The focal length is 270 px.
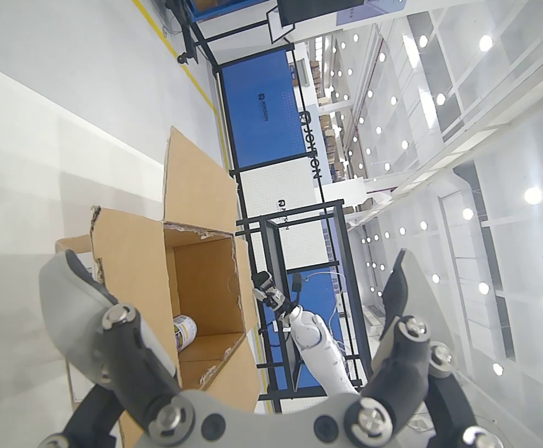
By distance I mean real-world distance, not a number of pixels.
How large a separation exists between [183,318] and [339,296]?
300.7 cm

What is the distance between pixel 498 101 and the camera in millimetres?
3449

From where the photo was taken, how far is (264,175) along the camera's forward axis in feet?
11.45

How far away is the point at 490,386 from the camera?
4.14 meters

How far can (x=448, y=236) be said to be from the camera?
4813 millimetres

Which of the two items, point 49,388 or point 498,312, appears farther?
point 498,312

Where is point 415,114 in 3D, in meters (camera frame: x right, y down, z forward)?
(2.534, -1.932, 4.692)

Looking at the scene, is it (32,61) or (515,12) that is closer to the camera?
(32,61)

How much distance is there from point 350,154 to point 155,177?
5.88 m

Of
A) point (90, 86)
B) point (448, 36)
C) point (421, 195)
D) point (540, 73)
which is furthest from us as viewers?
point (421, 195)

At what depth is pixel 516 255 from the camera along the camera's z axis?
12.216 feet

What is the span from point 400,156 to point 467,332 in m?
3.52

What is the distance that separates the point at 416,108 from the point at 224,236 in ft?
17.27

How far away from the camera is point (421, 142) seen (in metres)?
4.66

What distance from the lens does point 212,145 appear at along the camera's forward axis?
308.4cm

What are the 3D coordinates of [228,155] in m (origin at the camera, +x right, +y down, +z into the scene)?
(-0.573, -0.909, 3.595)

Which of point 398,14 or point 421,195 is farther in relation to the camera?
point 421,195

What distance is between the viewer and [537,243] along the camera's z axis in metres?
3.46

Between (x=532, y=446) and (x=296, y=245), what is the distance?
4.84 meters

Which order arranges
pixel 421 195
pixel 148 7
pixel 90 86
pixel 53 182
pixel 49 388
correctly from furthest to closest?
1. pixel 421 195
2. pixel 148 7
3. pixel 90 86
4. pixel 53 182
5. pixel 49 388

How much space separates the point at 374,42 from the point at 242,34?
8.698ft

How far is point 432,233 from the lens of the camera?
5097 mm

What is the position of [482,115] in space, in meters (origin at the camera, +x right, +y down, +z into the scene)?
(2.936, -1.522, 3.620)
